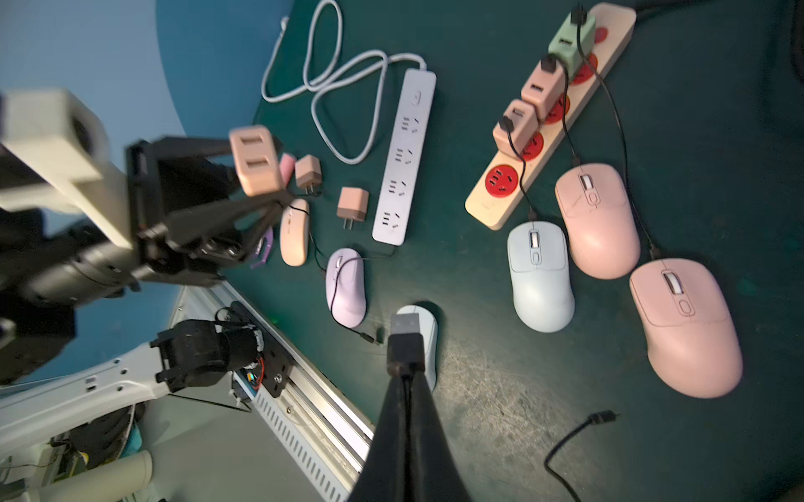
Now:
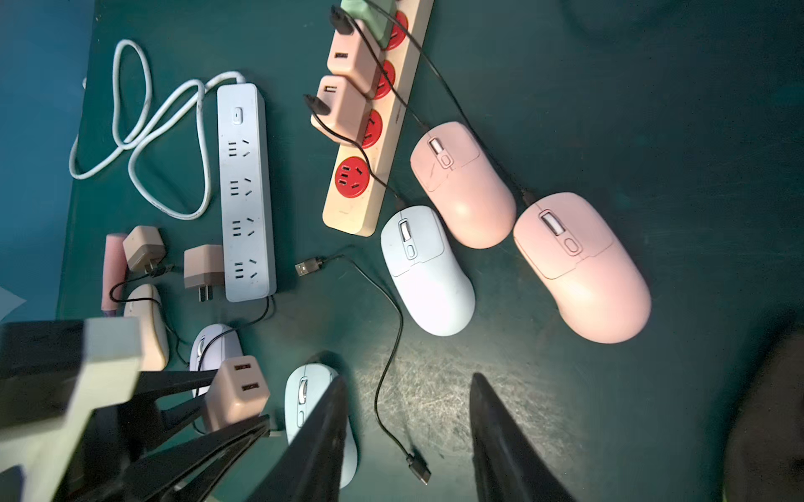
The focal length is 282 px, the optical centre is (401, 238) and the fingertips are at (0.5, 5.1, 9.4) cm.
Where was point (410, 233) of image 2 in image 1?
[539, 243]
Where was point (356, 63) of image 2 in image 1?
[548, 97]
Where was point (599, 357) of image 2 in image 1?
[672, 401]
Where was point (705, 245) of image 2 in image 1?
out of view
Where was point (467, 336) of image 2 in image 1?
[554, 339]
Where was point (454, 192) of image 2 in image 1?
[591, 226]
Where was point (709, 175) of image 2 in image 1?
out of view
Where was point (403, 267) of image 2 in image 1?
[525, 267]
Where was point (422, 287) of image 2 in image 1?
[535, 288]
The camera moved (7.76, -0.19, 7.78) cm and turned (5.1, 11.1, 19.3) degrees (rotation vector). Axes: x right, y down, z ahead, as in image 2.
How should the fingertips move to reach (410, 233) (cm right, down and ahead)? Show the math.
In image 1: (539, 243)
Lens distortion: small
With the camera's turn undone = (539, 243) rotated by (-5.1, -11.1, -19.3) degrees = (476, 233)
Shift in x = 476 − 410 = 66 px
Pixels from centre = 476 − 401 = 75 px
Depth = (focal length × move right − pixels from centre × move ahead) / shift = (282 × 7.76 − 75 × 7.78) / 66 = (2188.32 − 583.5) / 66 = 1604.82 / 66 = 24.3 cm
Right of the camera = (x − centre x) × depth / focal length = (410 − 401) × 24.3 / 282 = 0.8 cm
Down from the camera = (y − centre y) × depth / focal length = (233 − 238) × 24.3 / 282 = -0.4 cm
From the fingertips = (right, down, depth) − fingertips = (0.8, -0.4, 24.3) − (0.5, 5.1, 9.4) = (0.3, -5.5, 14.9) cm
Between the fingers? no
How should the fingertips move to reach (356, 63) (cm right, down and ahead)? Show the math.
In image 1: (548, 97)
Lens distortion: small
With the camera's turn undone = (548, 97) rotated by (-5.1, -11.1, -19.3) degrees = (437, 107)
Shift in x = 437 − 356 = 81 px
Pixels from centre = 437 − 401 = 36 px
Depth = (focal length × move right − pixels from centre × move ahead) / shift = (282 × 7.76 − 36 × 7.78) / 81 = (2188.32 − 280.08) / 81 = 1908.24 / 81 = 23.6 cm
Right of the camera ≈ -3.7 cm
Down from the camera ≈ -13.6 cm
From the fingertips = (right, down, depth) − fingertips = (-3.7, -13.6, 23.6) − (0.5, 5.1, 9.4) = (-4.2, -18.7, 14.2) cm
Between the fingers? no
